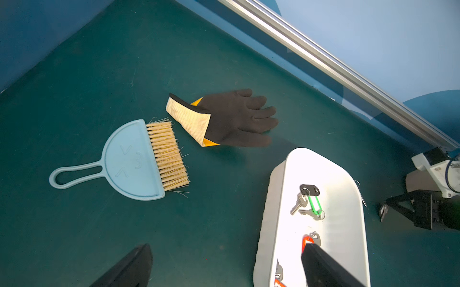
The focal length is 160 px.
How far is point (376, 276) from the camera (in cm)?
31.1
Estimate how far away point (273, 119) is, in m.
0.33
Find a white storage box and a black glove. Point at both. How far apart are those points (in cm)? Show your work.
White storage box: pixel (305, 168), depth ~ 29.9 cm
Black glove: pixel (226, 118), depth ~ 28.8 cm
Gap in the image plane ~ 17.1 cm
Depth gap = 29.9 - 28.8 = 1.1 cm
Straight-line distance = sqrt(gap in the image plane**2 + depth gap**2) = sqrt(17.1**2 + 1.1**2) = 17.1 cm
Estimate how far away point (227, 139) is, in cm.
26.1
